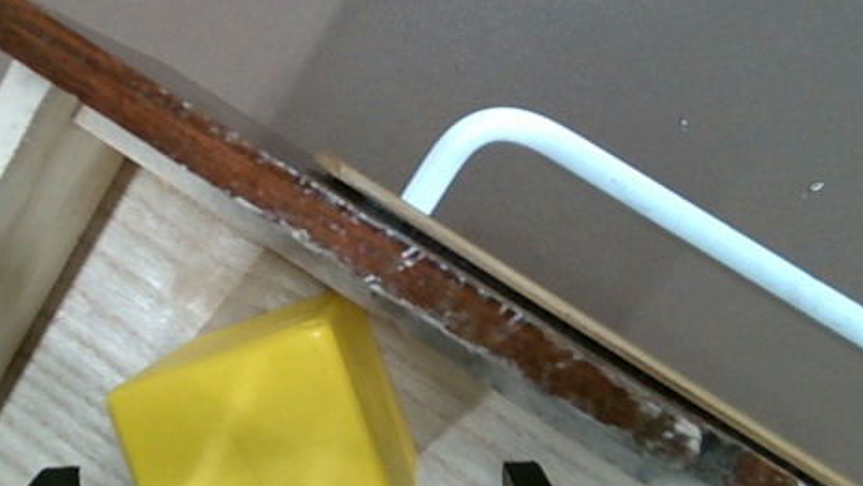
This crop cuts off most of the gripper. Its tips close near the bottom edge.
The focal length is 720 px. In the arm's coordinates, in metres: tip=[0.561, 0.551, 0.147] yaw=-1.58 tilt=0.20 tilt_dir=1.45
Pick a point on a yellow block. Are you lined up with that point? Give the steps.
Yellow block: at (268, 446)
Spot straight below the gripper: (293, 477)
Error right in the image ≈ 0.002 m
Error up in the image ≈ 0.018 m
Image right, in the arm's axes = (cos(yaw), sin(yaw)) = (cos(-1.58), sin(-1.58)) = (-0.009, -1.000)
Image up, in the arm's axes = (-sin(yaw), cos(yaw)) = (1.000, -0.009)
Move = error right × image right + error up × image up = 0.002 × (-0.009, -1.000) + 0.018 × (1.000, -0.009) = (0.018, -0.002) m
Target = tip + move = (0.561, 0.551) + (0.018, -0.002) = (0.579, 0.549) m
Distance to move = √(0.018² + (-0.002)²) = 0.018 m
Lined up (within 0.02 m)? 0.018 < 0.02, so yes
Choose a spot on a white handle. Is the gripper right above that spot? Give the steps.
White handle: at (490, 126)
Spot straight below the gripper: (293, 477)
Error right in the image ≈ 0.042 m
Error up in the image ≈ 0.078 m
Image right, in the arm's axes = (cos(yaw), sin(yaw)) = (cos(-1.58), sin(-1.58)) = (-0.009, -1.000)
Image up, in the arm's axes = (-sin(yaw), cos(yaw)) = (1.000, -0.009)
Move = error right × image right + error up × image up = 0.042 × (-0.009, -1.000) + 0.078 × (1.000, -0.009) = (0.078, -0.043) m
Target = tip + move = (0.561, 0.551) + (0.078, -0.043) = (0.639, 0.508) m
Distance to move = √(0.078² + (-0.043)²) = 0.089 m
Lined up (within 0.02 m)? 0.089 ≥ 0.02, so no
